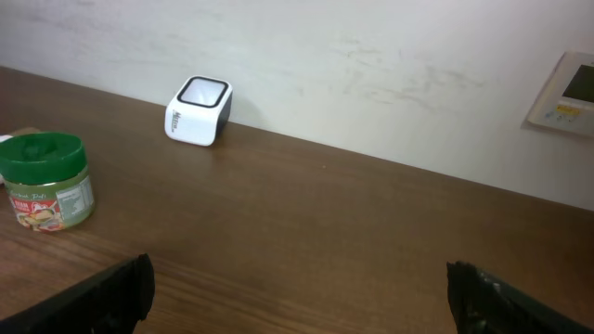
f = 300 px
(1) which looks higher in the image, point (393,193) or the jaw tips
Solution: Point (393,193)
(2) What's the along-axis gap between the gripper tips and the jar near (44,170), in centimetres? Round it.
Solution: 17 cm
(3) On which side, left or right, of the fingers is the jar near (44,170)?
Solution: Left
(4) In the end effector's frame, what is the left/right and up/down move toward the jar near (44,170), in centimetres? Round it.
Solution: 23 cm left, then 5 cm down
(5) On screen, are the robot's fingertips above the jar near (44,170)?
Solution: No
